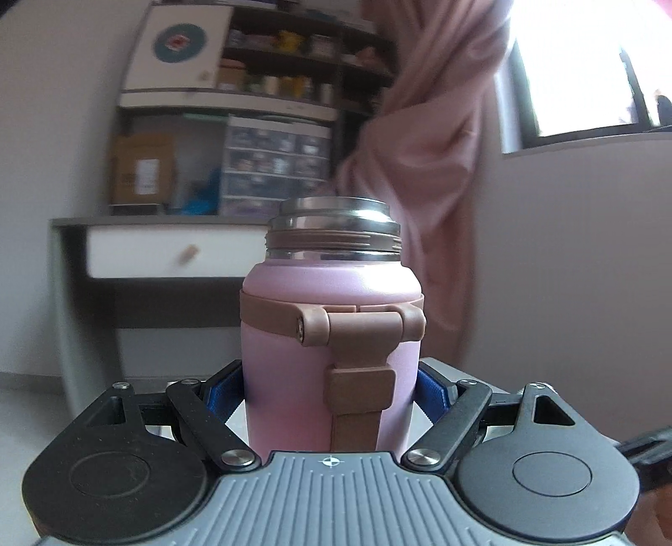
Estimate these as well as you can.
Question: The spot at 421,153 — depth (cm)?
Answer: about 86.1 cm

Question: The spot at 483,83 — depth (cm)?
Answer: about 72.5 cm

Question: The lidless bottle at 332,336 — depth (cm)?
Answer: about 9.0 cm

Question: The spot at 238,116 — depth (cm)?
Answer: about 97.2 cm

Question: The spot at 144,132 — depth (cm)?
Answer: about 99.1 cm

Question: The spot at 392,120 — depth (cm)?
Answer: about 90.7 cm

